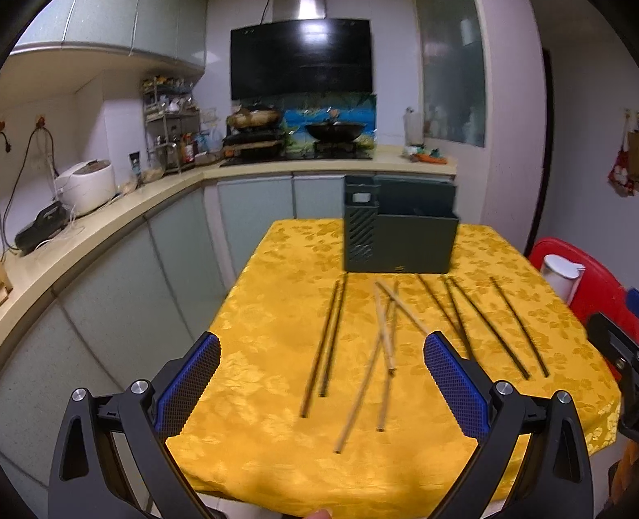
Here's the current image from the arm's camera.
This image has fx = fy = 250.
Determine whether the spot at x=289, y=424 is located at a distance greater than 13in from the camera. no
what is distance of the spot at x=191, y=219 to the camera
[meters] About 0.999m.
